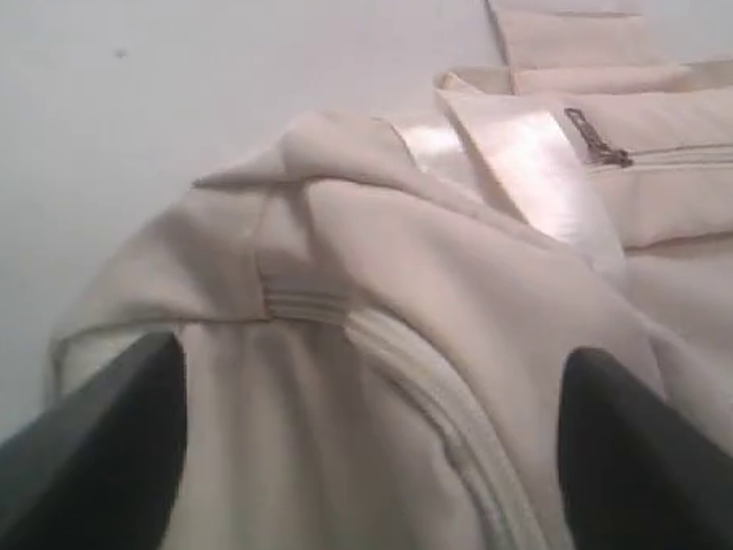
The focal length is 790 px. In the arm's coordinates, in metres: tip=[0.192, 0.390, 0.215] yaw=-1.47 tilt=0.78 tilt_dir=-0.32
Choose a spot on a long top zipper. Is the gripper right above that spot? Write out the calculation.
Long top zipper: pixel (443, 420)
Where the gripper would land: (157, 443)
Gap right in the picture ≈ 0.030 m
Gap up in the picture ≈ 0.000 m
Picture right, in the arm's axes = (cos(yaw), sin(yaw)) = (cos(-1.47), sin(-1.47)) = (0.101, -0.995)
Picture up, in the arm's axes = (-sin(yaw), cos(yaw)) = (0.995, 0.101)
Move = gap right * picture right + gap up * picture up = 0.030 * (0.101, -0.995) + 0.000 * (0.995, 0.101) = (0.003, -0.030) m
Goal = tip + move = (0.192, 0.390) + (0.003, -0.030) = (0.195, 0.360) m
Distance to move = sqrt(0.003^2 + (-0.030)^2) = 0.030 m
Lined up (within 0.02 m)? 0.030 >= 0.02, so no
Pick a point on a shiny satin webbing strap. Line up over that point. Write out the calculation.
Shiny satin webbing strap: pixel (525, 168)
Where the gripper would land: (157, 443)
Gap right in the picture ≈ 0.093 m
Gap up in the picture ≈ 0.086 m
Picture right, in the arm's axes = (cos(yaw), sin(yaw)) = (cos(-1.47), sin(-1.47)) = (0.101, -0.995)
Picture up, in the arm's axes = (-sin(yaw), cos(yaw)) = (0.995, 0.101)
Move = gap right * picture right + gap up * picture up = 0.093 * (0.101, -0.995) + 0.086 * (0.995, 0.101) = (0.095, -0.084) m
Goal = tip + move = (0.192, 0.390) + (0.095, -0.084) = (0.287, 0.306) m
Distance to move = sqrt(0.095^2 + (-0.084)^2) = 0.127 m
Lined up before moving (within 0.02 m)? 0.127 >= 0.02, so no
